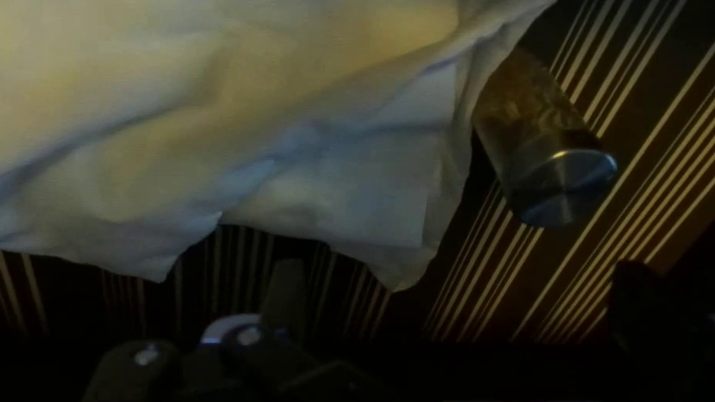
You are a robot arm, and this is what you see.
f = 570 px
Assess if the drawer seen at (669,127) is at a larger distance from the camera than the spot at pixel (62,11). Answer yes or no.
Yes.

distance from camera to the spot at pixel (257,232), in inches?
Estimated at 13.8 in.

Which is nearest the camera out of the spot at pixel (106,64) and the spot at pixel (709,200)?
The spot at pixel (106,64) is nearer the lens.

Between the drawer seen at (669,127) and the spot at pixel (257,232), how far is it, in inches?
Approximately 10.0 in.

